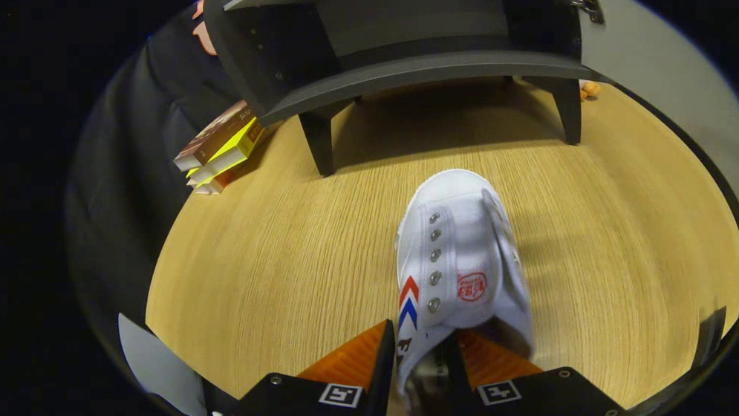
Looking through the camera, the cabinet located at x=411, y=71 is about 0.06 m away.
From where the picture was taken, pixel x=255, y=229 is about 0.10 m away.
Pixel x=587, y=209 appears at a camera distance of 0.05 m.
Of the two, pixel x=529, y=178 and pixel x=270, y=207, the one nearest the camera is pixel x=529, y=178.
